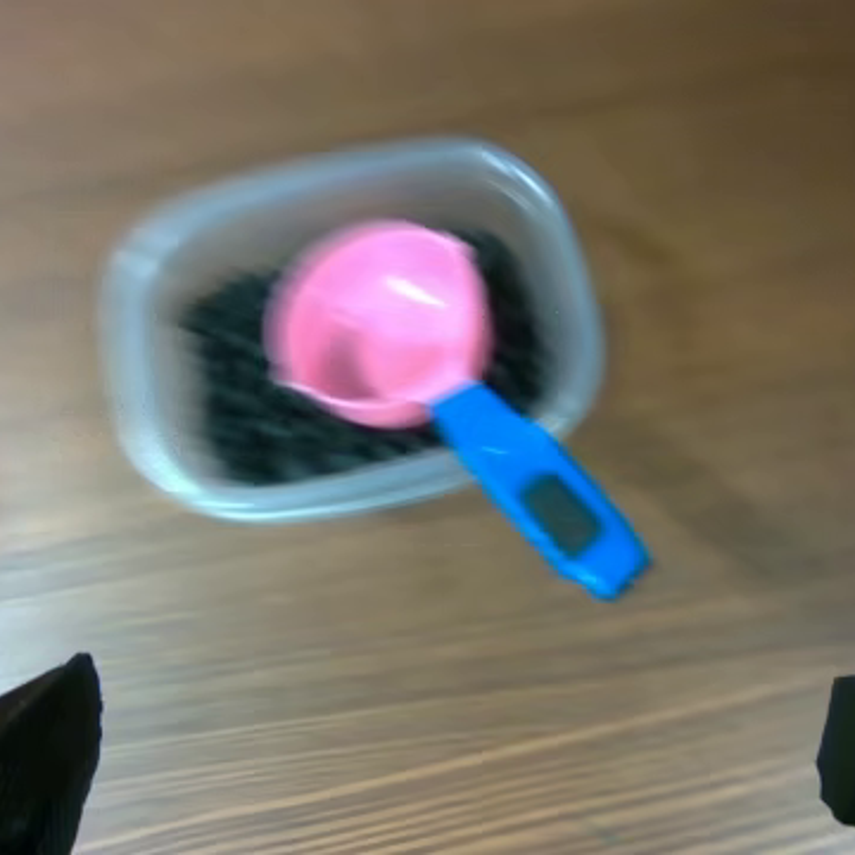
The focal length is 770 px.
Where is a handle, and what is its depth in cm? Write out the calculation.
Location: (559, 509)
Endpoints: (454, 392), (625, 583)
Size in pixels = √((625 − 454)² + (583 − 392)²) = 256 px
Physical size ≈ 8.1 cm
Depth = focal length × physical size ÷ size in pixels = 770 × 8.1 ÷ 256 = 24.4 cm
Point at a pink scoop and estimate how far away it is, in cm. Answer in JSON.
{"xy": [378, 331], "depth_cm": 29.9}
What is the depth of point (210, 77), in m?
0.364
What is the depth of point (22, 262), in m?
0.344
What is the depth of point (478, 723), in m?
0.303
